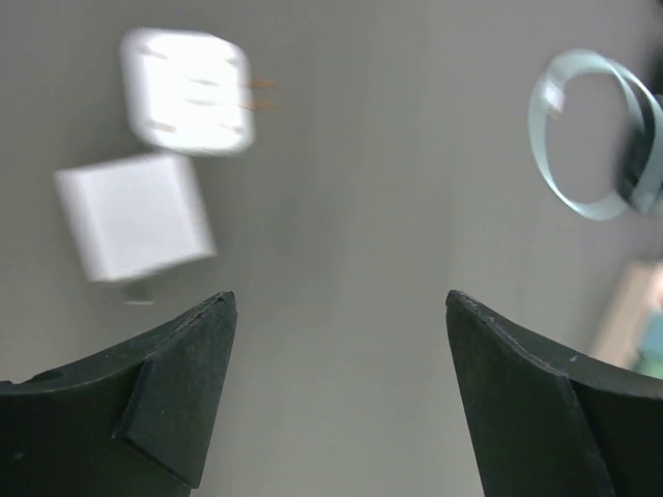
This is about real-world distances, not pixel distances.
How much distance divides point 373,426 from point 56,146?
260 mm

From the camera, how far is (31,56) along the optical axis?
0.21m

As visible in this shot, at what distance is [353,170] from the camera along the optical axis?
27.8 cm

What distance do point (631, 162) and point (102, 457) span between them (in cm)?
45.6

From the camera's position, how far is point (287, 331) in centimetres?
26.0

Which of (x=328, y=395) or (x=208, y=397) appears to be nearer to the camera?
(x=208, y=397)

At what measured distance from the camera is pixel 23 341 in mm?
209

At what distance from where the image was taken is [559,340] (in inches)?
13.58

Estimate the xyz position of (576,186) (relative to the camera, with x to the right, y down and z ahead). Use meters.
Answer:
(0.212, -0.055, 0.355)

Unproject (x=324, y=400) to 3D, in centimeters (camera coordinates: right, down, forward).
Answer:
(-0.8, 10.0, 26.9)

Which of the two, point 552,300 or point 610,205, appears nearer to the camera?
point 552,300

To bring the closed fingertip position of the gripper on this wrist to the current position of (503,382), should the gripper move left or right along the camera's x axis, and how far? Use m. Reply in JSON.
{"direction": "right", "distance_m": 0.039}

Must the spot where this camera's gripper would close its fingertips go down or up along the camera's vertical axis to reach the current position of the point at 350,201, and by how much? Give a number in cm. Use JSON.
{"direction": "up", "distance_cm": 5.2}

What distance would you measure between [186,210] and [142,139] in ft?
0.19

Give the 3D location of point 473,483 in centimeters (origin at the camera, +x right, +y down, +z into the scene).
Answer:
(10.6, 18.1, 31.0)

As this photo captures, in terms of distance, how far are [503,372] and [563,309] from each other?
29.6 cm

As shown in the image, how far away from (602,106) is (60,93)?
0.43 m

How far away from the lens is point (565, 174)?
0.35m

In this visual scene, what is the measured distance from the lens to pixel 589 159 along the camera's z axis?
14.25 inches

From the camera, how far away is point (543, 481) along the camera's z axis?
0.08 m

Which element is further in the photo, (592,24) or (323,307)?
(592,24)

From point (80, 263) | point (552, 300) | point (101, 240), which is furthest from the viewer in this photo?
point (552, 300)

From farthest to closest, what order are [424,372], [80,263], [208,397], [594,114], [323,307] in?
[594,114], [424,372], [323,307], [80,263], [208,397]

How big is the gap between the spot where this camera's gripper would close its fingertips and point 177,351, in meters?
0.06

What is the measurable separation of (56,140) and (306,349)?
0.19 meters

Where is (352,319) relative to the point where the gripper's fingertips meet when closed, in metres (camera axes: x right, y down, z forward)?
(0.010, 0.029, 0.127)

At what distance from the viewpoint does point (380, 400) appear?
0.28 meters
